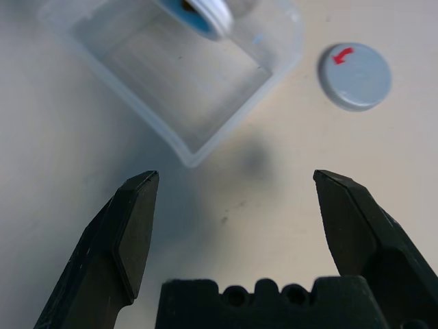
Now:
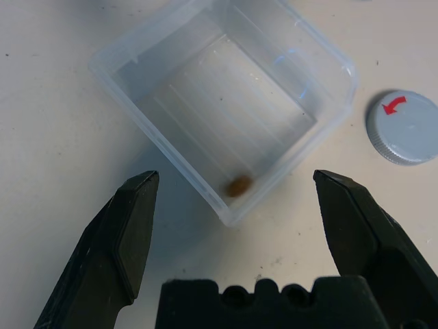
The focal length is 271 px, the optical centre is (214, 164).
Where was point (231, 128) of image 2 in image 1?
[191, 84]
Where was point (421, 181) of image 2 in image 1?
[370, 126]
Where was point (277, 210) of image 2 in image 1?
[239, 158]
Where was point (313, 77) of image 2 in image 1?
[267, 33]
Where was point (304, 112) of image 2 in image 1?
[259, 66]
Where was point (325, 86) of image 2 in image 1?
[279, 41]
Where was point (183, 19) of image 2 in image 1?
out of view
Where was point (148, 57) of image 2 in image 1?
[105, 19]
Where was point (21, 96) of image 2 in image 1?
out of view
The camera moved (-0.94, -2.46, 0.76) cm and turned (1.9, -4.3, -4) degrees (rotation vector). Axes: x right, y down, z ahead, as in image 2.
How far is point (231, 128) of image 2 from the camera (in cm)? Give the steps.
In image 1: (191, 84)
Lens distortion: small
Corrected for the turn = (191, 84) rotated by (-1.9, 4.3, 4) degrees = (217, 93)
Parallax in y = 93 − 128 = -35 px
Pixels from centre = 93 − 164 = -71 px
Depth = (focal length × move down − pixels from centre × move ahead) ÷ parallax = (271 × (-2.46) − (-71) × 0.76) ÷ (-35) = (-666.66 − (-53.96)) ÷ (-35) = -612.7 ÷ (-35) = 17.5 cm
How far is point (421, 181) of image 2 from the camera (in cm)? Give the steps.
In image 1: (370, 126)
Lens distortion: small
Corrected for the turn = (370, 126) rotated by (-1.9, 4.3, 4) degrees = (400, 146)
Parallax in y = 146 − 181 = -35 px
Pixels from centre = 146 − 164 = -18 px
Depth = (focal length × move down − pixels from centre × move ahead) ÷ parallax = (271 × (-2.46) − (-18) × 0.76) ÷ (-35) = (-666.66 − (-13.68)) ÷ (-35) = -652.98 ÷ (-35) = 18.7 cm
